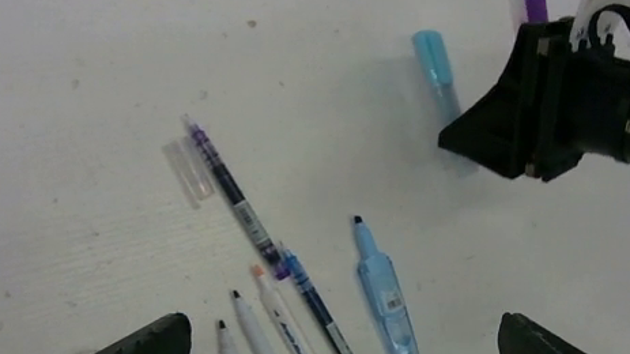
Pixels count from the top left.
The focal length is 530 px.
Should the TCP slide left or right to align with the blue cap located at (430, 49)?
right
Quick check: fingertips to the blue cap located at (430, 49), along the approach axis, how far? Report lengths in cm. Just the number.
34.4
